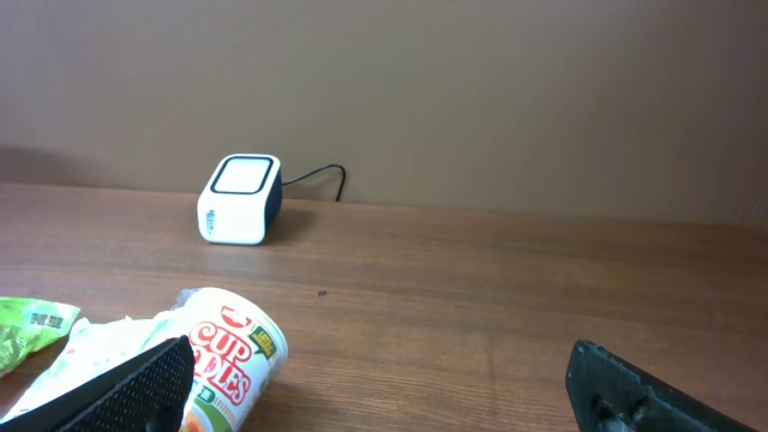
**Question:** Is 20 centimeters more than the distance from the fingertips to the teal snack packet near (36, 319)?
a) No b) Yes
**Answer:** a

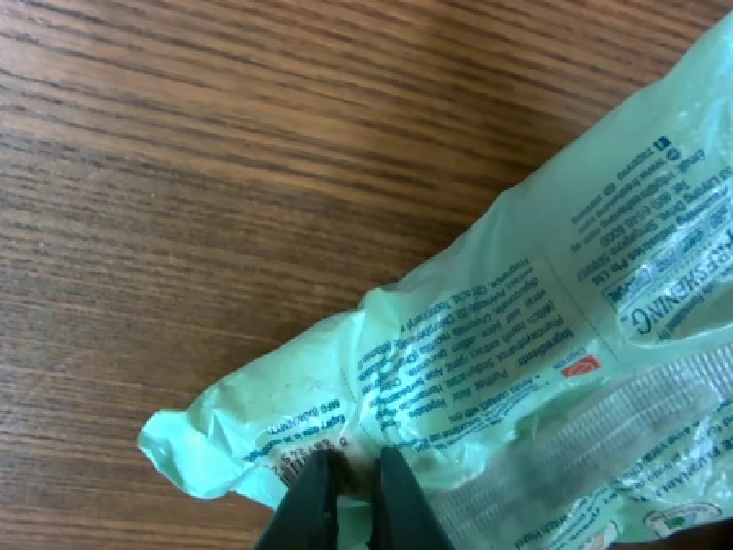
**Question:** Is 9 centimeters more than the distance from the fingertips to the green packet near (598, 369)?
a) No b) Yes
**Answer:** b

